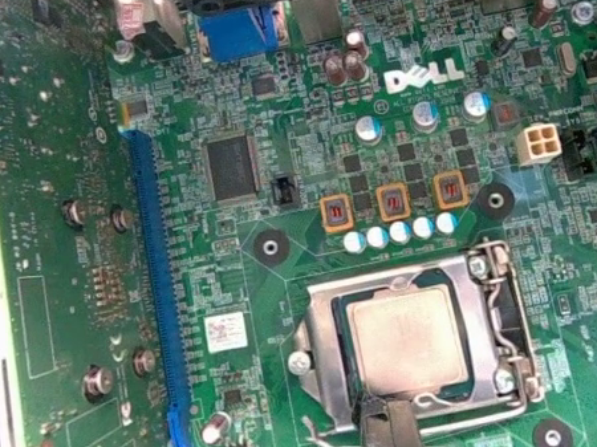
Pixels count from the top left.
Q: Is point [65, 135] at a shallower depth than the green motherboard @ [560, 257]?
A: yes
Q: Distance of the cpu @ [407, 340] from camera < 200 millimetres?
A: yes
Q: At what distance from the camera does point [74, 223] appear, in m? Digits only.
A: 0.133
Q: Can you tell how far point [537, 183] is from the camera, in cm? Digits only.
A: 16.3
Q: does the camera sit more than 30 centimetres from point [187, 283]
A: no
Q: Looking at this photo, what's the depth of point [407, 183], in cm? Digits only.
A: 17.0
